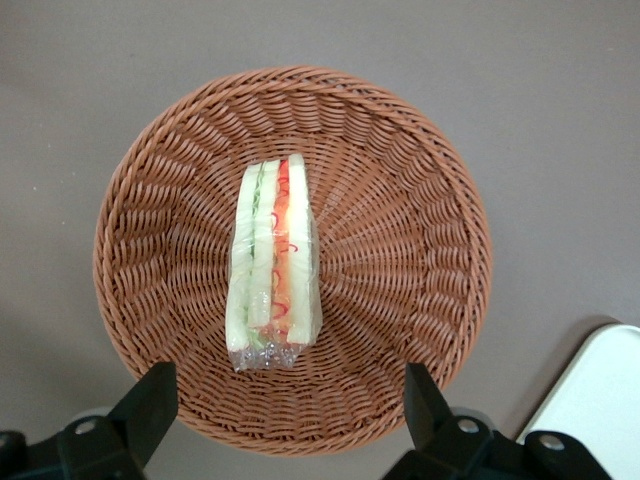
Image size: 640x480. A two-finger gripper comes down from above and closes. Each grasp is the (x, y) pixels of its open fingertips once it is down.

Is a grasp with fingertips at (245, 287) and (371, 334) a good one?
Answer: No

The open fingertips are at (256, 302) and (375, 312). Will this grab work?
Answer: No

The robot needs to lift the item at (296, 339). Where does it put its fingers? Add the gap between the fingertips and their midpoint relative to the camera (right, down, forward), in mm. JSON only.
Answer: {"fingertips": [[210, 284], [331, 298]], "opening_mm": 75, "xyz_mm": [-32, 29, 240]}

